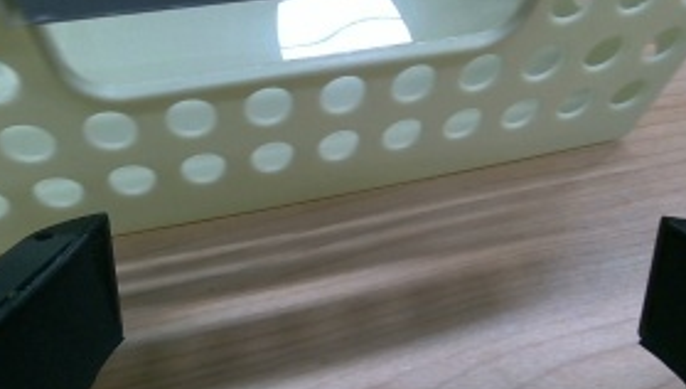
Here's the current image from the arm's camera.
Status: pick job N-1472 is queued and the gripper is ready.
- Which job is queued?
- N-1472
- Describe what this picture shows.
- A close-up of a pale, greenish-cream plastic container with rows of round holes, standing on a wood-grain surface between two dark gripper fingers.
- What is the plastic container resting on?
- A wood-grain surface
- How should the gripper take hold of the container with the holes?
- Grip its upper edge gently and keep it level while lifting.
- farther from camera: the surface at [461, 6] or the surface at [234, 289]?
- the surface at [461, 6]
- Range to the basket wall seen at [215, 151] in m? Round it.
- 0.11 meters
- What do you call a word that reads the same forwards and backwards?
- A palindrome
